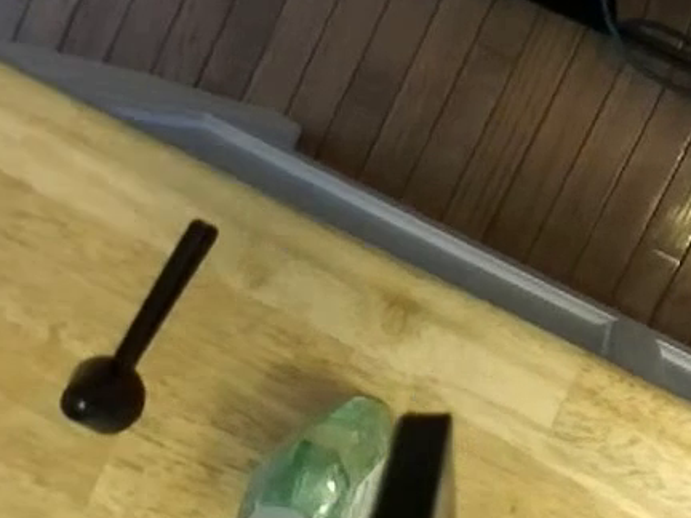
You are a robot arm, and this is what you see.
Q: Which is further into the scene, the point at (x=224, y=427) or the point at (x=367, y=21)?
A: point at (x=367, y=21)
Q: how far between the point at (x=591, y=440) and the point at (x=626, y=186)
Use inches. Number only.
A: 36.3
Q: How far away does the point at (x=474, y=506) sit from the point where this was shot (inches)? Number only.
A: 21.4
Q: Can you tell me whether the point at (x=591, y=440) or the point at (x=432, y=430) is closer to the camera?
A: point at (x=432, y=430)
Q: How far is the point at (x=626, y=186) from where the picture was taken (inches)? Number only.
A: 55.3
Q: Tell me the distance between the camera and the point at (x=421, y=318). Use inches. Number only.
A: 21.4
